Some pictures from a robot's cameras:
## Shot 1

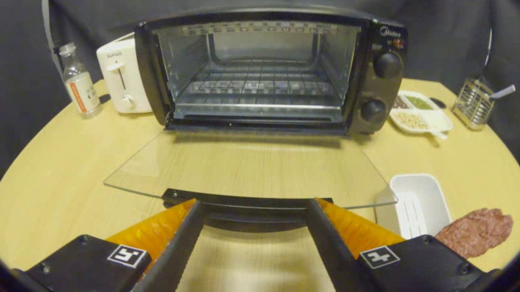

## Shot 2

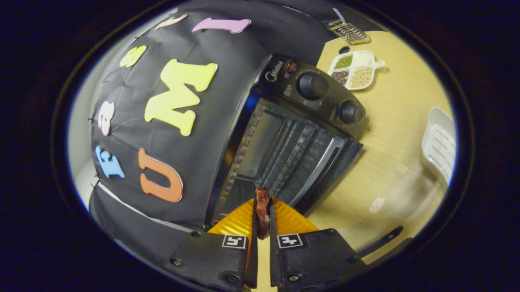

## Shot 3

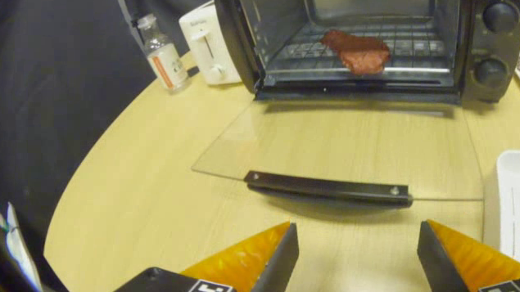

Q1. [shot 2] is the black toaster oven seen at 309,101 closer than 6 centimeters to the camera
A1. no

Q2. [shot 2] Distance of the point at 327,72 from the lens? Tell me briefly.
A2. Close to 31 centimeters.

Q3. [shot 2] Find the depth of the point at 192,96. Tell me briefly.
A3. Looks like 45 centimeters.

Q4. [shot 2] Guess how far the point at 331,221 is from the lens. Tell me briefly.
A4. That's 17 centimeters.

